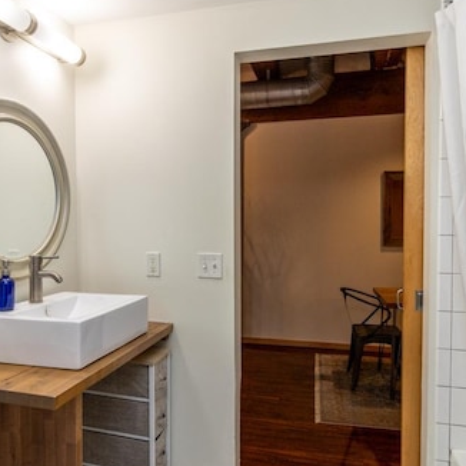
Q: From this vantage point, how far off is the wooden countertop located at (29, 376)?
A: 1.905 metres.
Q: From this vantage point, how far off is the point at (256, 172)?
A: 5.651 metres.
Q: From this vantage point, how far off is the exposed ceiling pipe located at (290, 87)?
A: 4.028 metres.
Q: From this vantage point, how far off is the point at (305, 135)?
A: 5.455 metres.
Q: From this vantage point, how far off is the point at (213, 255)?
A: 2.592 metres.
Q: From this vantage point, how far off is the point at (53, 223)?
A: 2.570 metres.
